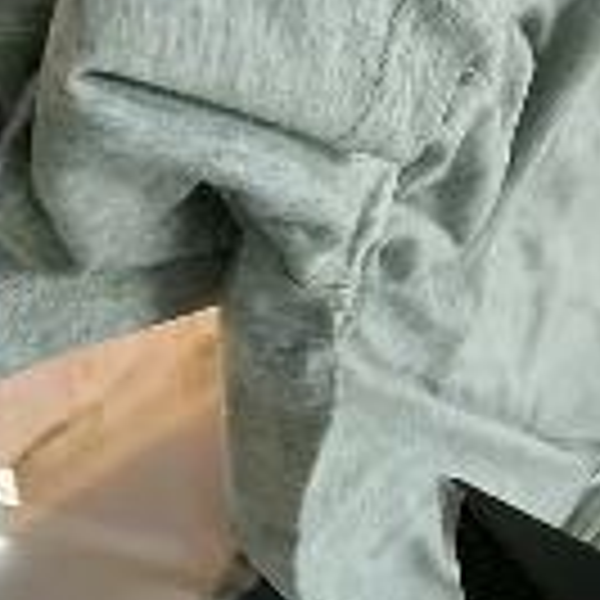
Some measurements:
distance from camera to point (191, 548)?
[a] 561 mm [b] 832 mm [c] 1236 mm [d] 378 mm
d
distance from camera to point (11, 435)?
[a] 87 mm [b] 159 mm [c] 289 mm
c
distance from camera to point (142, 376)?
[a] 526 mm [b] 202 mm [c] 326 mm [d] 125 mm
c
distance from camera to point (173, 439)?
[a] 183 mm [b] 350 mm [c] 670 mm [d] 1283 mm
b
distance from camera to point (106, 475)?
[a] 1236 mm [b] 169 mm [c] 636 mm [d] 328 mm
d
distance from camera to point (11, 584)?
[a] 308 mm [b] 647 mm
a
